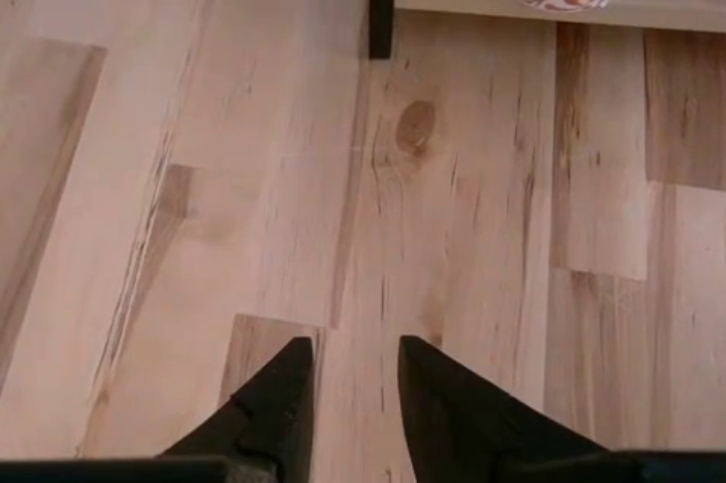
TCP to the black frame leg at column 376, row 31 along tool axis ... 170 mm.
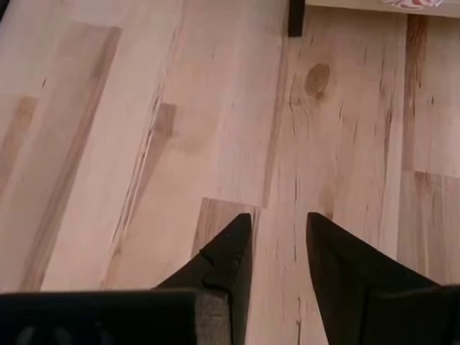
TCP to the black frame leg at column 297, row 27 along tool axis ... 169 mm.
